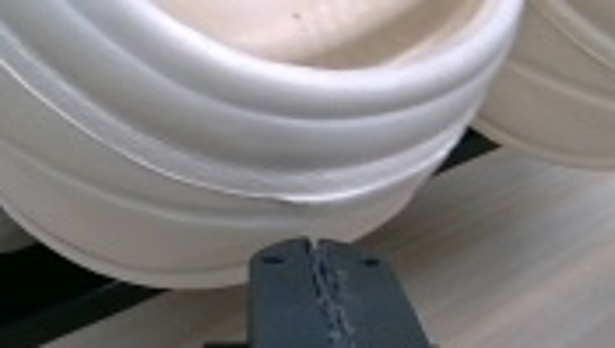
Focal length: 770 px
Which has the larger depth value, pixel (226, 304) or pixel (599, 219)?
Farther: pixel (599, 219)

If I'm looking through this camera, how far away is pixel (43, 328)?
Its depth is about 21.7cm.

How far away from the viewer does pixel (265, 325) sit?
I'd estimate 8.6cm.

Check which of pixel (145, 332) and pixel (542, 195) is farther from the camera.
I'd go with pixel (542, 195).

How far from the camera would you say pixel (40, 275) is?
22.4cm.

